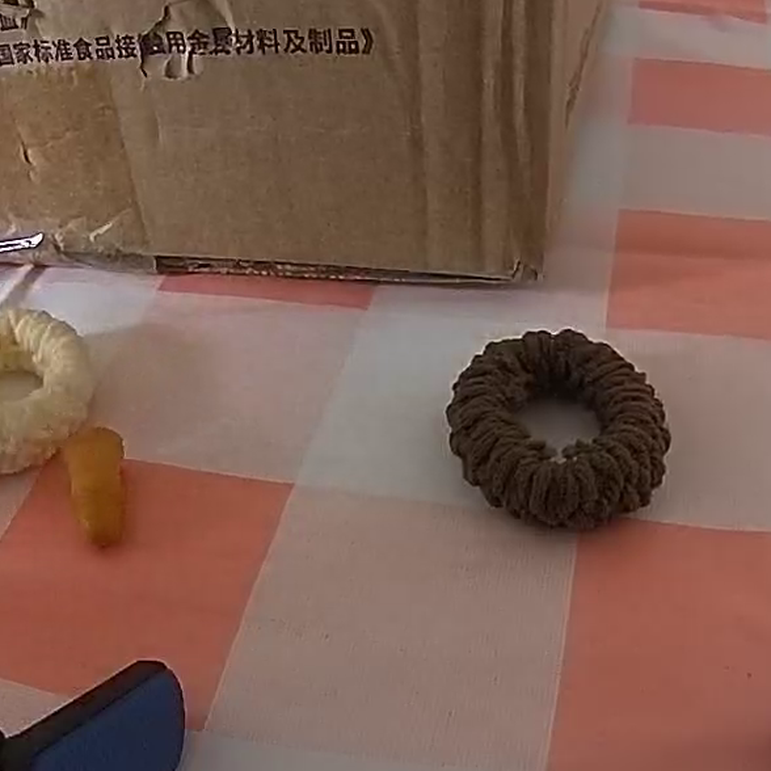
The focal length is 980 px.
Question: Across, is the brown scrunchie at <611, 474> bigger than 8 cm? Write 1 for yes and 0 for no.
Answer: 0

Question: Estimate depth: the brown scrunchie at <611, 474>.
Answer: Roughly 0.173 m.

